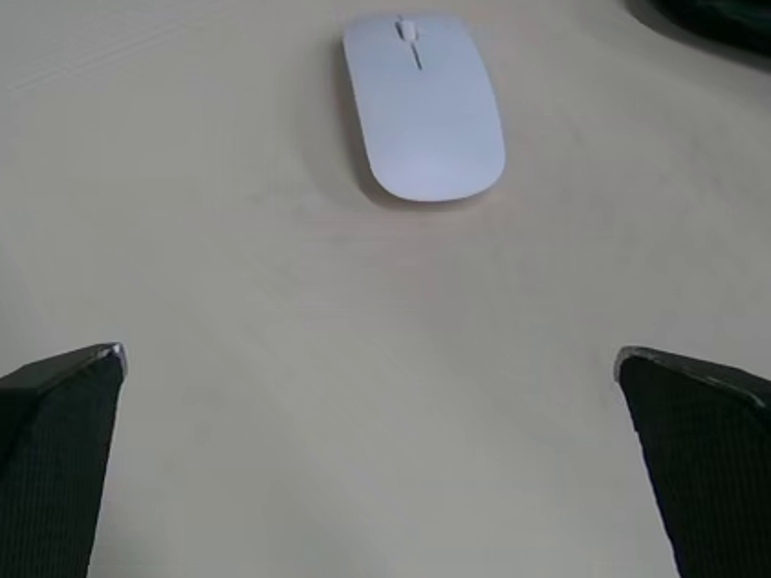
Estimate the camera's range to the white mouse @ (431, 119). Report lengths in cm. Roughly 28.6 centimeters.
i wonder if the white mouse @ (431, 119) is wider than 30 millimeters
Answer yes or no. Yes.
